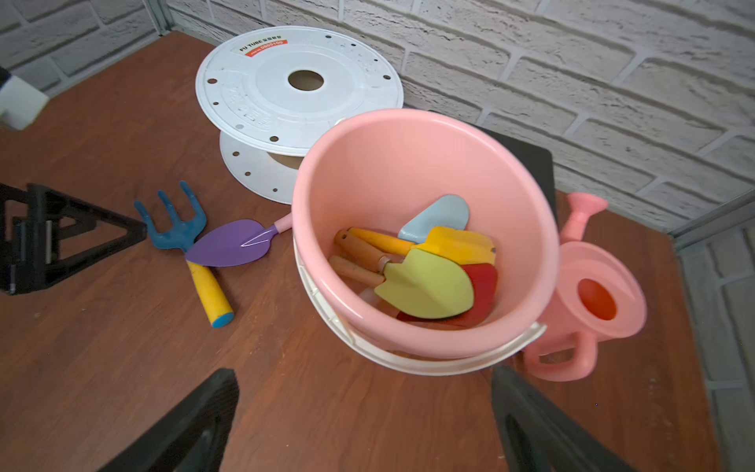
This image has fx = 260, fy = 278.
[request] From the camera's view, which side of the purple trowel, right or left, is farther from the gripper?
[reply] left
[request] Which answer, left or right, is the true side of the gripper where the purple trowel sits in the camera view?
[reply] left
